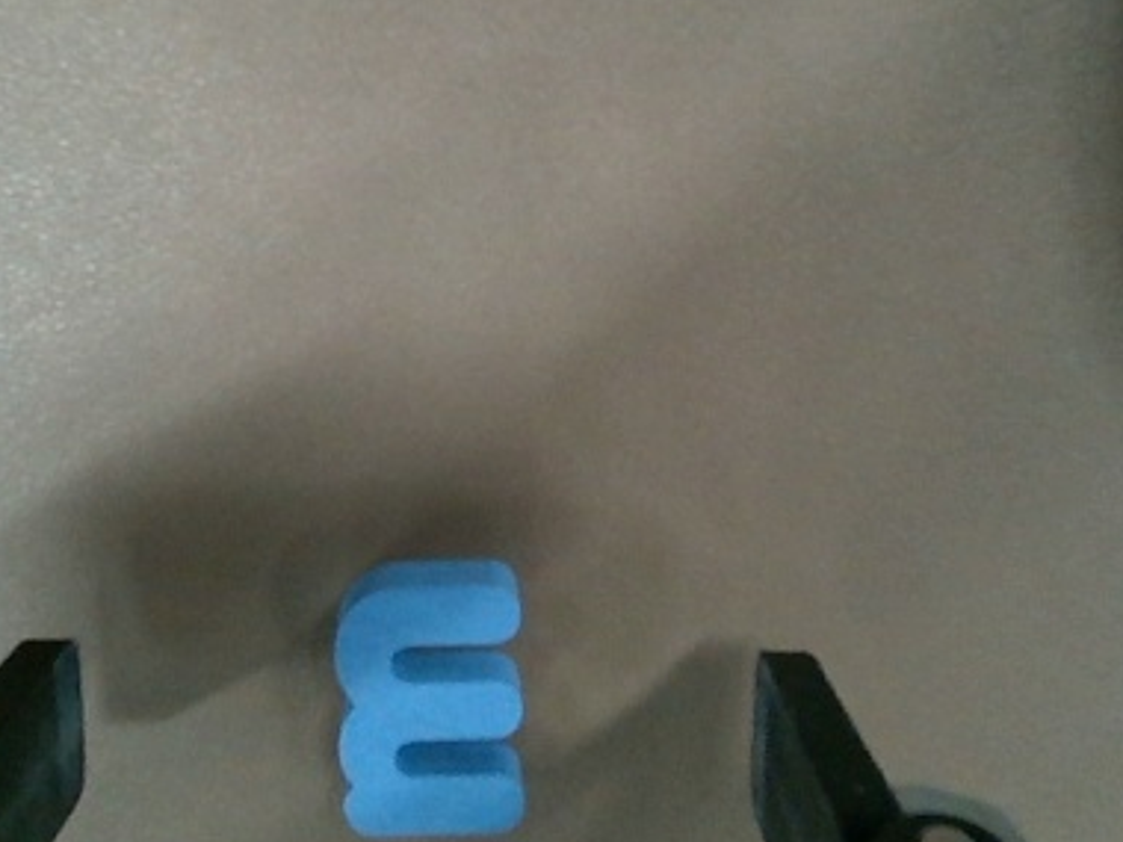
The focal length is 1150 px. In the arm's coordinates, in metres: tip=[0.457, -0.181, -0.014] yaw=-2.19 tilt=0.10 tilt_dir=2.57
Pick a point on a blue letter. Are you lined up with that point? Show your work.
Blue letter: pixel (429, 698)
Where the gripper would land: (419, 705)
Error right in the image ≈ 0.002 m
Error up in the image ≈ 0.009 m
Image right, in the arm's axes = (cos(yaw), sin(yaw)) = (cos(-2.19), sin(-2.19)) = (-0.580, -0.814)
Image up, in the arm's axes = (-sin(yaw), cos(yaw)) = (0.814, -0.580)
Move = error right · image right + error up · image up = 0.002 · (-0.580, -0.814) + 0.009 · (0.814, -0.580) = (0.006, -0.007) m
New position = tip + move = (0.457, -0.181) + (0.006, -0.007) = (0.463, -0.188) m
Distance to move = √(0.006² + (-0.007)²) = 0.009 m
Lined up (within 0.02 m)? 0.009 < 0.02, so yes
